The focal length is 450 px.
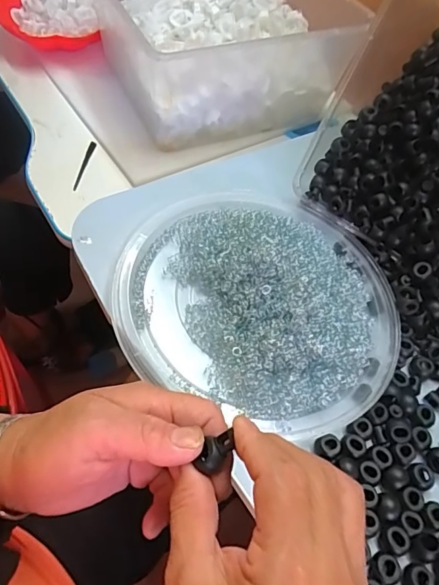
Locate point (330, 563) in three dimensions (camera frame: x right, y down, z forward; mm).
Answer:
(43, 109, 194)

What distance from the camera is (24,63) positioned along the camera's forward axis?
2.399 ft

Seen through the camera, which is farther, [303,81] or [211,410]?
[303,81]

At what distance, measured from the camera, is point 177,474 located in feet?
0.77

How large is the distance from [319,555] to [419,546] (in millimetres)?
160

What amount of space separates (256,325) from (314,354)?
4.8 cm

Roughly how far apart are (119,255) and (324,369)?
0.19 meters

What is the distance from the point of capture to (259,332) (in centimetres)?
36.2

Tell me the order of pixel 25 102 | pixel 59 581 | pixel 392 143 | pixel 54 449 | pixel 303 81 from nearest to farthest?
pixel 54 449 → pixel 59 581 → pixel 392 143 → pixel 303 81 → pixel 25 102

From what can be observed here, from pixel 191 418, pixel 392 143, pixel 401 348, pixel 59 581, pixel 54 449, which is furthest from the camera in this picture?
pixel 392 143

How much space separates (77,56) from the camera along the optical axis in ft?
2.31

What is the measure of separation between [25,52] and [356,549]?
0.81m

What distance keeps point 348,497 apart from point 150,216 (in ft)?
0.96

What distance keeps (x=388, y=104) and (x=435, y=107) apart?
0.04 meters

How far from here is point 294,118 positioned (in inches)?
24.65

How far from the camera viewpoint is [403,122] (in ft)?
1.42

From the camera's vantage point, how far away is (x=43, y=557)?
332 millimetres

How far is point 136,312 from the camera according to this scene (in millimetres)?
371

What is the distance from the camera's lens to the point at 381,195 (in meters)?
0.43

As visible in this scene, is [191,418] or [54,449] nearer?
[54,449]

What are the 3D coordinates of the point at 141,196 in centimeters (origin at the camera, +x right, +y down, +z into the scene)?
(-7.8, -9.7, 44.3)

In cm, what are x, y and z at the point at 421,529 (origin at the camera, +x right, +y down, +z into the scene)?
(12.8, 15.2, 31.6)

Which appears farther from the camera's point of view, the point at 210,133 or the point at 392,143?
the point at 210,133
